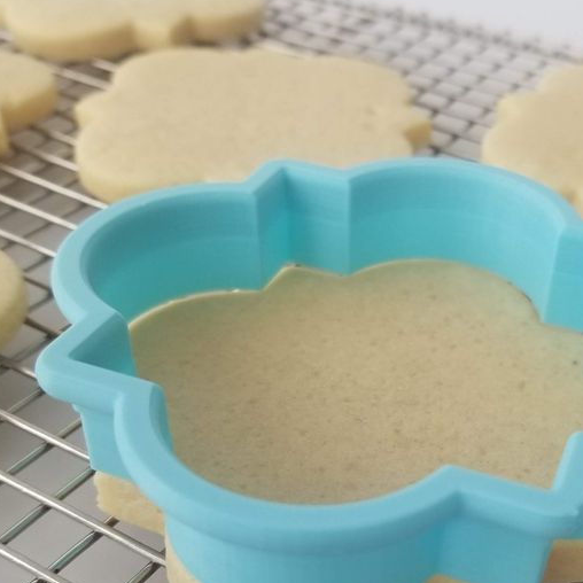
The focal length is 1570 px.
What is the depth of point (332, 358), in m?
0.231
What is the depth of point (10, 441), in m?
0.232
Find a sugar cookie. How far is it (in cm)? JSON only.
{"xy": [375, 421], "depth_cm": 22.0}
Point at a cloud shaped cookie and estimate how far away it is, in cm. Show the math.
Pixel: (238, 117)
Endpoints: (79, 134), (420, 110)
Size in the image = sqrt((420 - 79)^2 + (134 - 110)^2) = 342 px
Physical size: about 6.6 cm
Distance = focal length * physical size / size in the image = 1570 * 6.6 / 342 = 30.3 cm
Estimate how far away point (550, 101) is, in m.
0.311
